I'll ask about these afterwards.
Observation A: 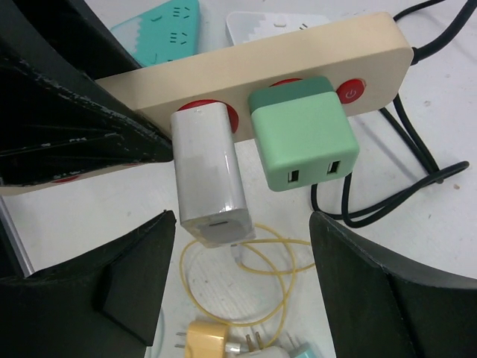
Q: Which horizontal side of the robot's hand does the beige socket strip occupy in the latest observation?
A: Right
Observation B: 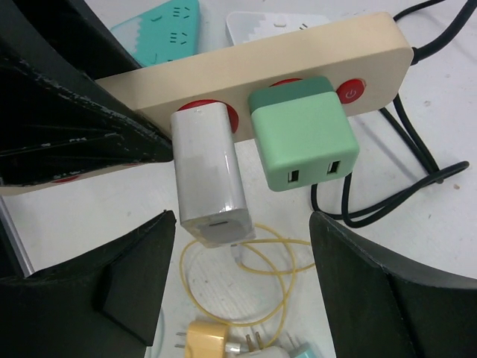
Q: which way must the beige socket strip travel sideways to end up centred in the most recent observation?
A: Left
